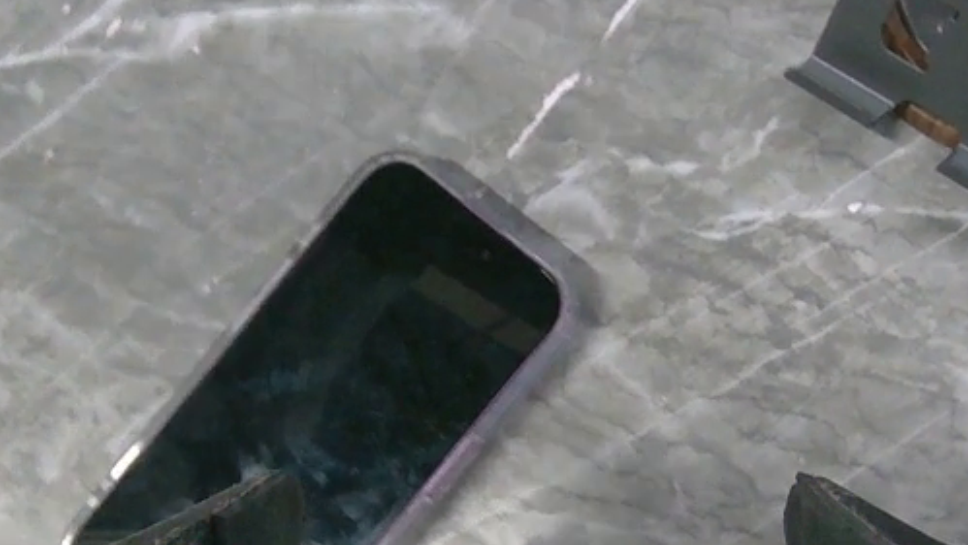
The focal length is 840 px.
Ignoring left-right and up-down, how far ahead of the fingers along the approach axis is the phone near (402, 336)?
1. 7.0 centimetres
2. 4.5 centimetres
1
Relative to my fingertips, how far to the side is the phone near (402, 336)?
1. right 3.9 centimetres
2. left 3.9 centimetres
2
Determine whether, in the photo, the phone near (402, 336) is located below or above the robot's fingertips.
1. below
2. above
2
